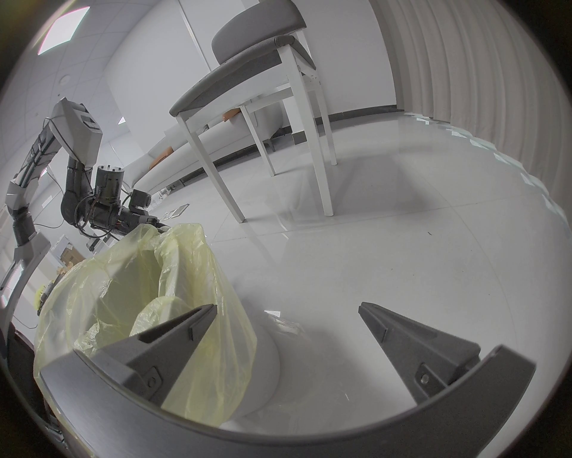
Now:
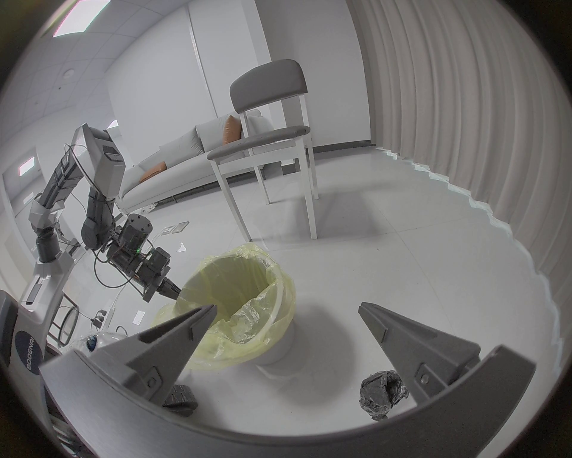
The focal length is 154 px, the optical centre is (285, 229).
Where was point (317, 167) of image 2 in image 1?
[335, 133]
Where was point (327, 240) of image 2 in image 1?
[349, 218]
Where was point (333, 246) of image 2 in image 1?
[358, 227]
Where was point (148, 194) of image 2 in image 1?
[157, 180]
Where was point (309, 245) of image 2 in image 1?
[324, 226]
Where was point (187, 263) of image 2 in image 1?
hidden
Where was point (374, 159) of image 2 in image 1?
[403, 124]
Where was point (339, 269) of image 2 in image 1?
[367, 266]
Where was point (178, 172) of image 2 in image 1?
[181, 154]
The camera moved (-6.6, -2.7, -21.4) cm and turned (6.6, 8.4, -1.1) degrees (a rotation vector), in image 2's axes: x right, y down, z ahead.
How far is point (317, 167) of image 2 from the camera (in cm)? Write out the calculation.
In image 1: (335, 133)
Lens distortion: too large to triangulate
Depth by eye ≈ 144.6 cm
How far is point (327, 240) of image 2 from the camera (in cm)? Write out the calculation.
In image 1: (349, 218)
Lens distortion: small
Corrected for the turn = (349, 218) rotated by (-6.6, -8.4, 1.1) degrees = (324, 237)
Parallax in x = 324 - 327 = -3 px, too small to triangulate
Depth by eye ≈ 64.3 cm
